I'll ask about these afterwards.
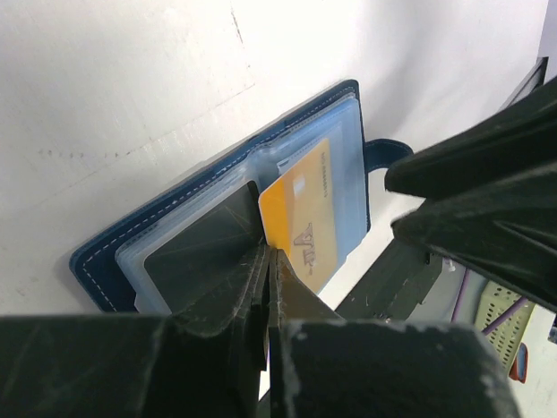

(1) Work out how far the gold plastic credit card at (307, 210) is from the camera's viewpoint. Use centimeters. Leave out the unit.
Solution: 16.8
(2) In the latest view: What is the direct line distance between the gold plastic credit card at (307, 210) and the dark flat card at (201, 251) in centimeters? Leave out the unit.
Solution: 5.8
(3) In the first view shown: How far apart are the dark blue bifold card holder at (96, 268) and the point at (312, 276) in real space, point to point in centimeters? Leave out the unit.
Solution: 11.0
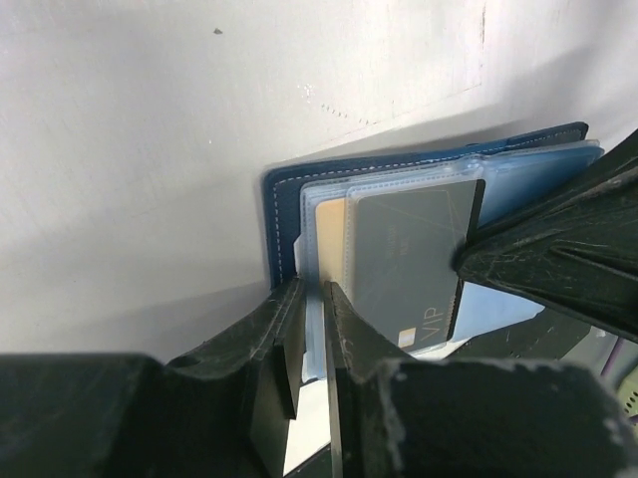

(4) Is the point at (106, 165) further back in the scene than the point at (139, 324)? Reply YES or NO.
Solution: NO
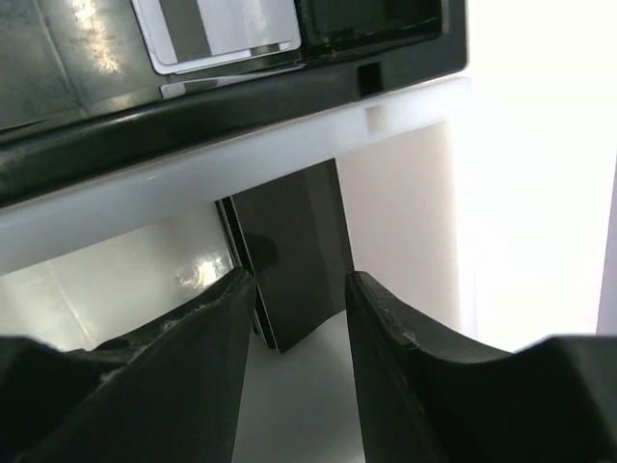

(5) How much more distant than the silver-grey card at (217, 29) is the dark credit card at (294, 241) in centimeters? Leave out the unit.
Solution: 3.5
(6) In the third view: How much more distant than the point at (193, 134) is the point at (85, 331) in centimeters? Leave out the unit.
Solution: 7.3
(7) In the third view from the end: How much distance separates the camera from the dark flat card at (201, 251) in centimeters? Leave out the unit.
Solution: 13.3
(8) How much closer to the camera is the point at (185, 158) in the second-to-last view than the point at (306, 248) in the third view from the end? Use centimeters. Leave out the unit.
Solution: 6.4
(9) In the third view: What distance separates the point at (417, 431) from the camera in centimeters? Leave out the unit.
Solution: 6.4
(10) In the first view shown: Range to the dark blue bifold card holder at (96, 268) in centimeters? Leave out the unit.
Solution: 11.3
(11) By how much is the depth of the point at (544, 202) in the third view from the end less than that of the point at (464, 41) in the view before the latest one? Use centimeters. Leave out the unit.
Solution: 3.0
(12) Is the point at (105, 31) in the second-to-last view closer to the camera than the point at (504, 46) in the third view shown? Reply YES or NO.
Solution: YES
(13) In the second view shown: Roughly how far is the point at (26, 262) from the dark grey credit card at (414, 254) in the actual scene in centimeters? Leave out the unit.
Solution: 13.0
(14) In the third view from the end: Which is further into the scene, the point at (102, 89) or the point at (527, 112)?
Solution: point at (527, 112)
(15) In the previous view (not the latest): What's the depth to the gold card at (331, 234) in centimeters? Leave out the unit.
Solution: 14.4
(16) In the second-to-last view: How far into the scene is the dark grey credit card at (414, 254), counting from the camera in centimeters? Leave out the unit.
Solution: 16.1
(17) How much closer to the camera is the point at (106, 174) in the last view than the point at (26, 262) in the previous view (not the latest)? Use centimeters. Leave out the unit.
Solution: 3.1
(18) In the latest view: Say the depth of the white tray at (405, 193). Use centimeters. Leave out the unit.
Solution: 13.1
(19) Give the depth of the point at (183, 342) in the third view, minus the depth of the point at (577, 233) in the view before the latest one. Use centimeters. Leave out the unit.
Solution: -7.2
